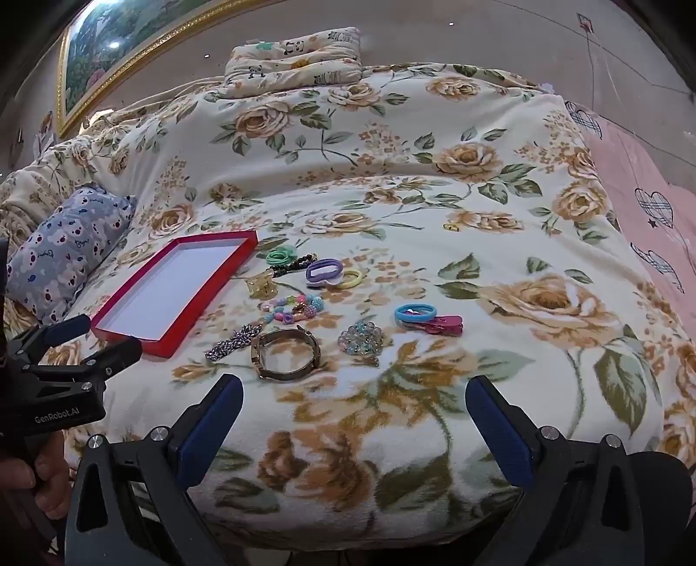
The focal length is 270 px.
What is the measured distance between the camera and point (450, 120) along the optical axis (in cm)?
58.6

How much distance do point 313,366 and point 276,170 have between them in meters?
0.615

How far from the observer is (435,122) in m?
0.594

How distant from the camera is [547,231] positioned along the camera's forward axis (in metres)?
0.411

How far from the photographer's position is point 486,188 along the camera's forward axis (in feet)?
1.885

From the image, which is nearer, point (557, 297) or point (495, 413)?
point (495, 413)

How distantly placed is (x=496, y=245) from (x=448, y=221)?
117mm

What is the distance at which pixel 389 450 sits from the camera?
158 millimetres

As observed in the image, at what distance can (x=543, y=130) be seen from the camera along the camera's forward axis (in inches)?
18.88

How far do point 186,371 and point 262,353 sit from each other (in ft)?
0.276

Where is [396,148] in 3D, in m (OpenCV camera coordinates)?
(0.115, -0.399, 0.627)

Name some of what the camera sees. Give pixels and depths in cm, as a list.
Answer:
- watch (285, 353): 23.5 cm

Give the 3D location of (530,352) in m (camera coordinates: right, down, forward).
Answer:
(0.156, 0.048, 0.195)

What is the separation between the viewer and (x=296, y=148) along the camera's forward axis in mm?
634

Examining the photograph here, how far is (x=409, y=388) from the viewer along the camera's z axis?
190mm

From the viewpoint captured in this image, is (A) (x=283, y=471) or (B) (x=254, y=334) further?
(B) (x=254, y=334)

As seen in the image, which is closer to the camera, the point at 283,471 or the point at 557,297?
the point at 283,471

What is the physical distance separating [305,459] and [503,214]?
551 mm
